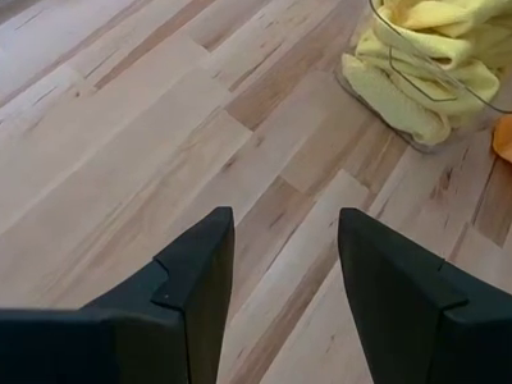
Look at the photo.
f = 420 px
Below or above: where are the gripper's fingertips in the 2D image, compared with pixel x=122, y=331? Above.
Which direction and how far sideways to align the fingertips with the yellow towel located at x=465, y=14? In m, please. 0.174 m right.
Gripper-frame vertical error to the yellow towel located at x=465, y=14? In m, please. 0.050 m up.
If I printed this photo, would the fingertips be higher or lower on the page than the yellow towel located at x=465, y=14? Lower.
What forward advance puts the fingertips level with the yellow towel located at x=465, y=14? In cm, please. 28.6 cm.
